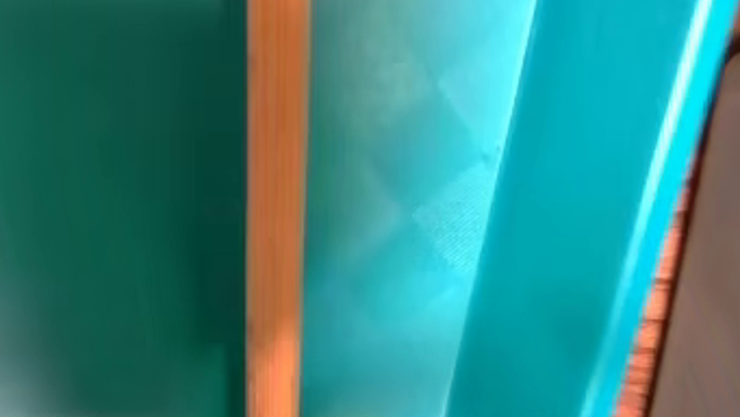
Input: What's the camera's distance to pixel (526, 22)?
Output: 9.2 centimetres
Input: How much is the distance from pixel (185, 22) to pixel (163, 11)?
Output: 0.3 centimetres
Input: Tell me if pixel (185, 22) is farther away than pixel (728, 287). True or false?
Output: false
